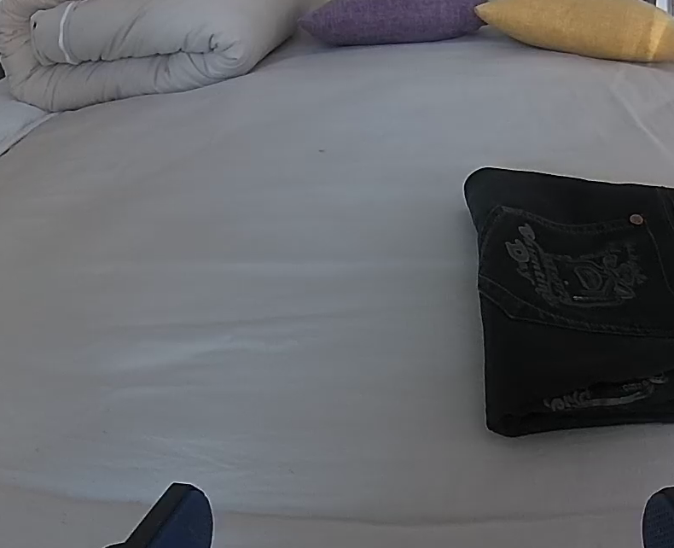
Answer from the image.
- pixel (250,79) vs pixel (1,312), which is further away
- Pixel (250,79)
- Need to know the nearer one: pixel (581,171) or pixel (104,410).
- Pixel (104,410)
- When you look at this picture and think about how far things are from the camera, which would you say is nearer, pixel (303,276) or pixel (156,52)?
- Pixel (303,276)
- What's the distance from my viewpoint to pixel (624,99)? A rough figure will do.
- 679 mm
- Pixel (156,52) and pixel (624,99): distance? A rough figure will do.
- 851 mm
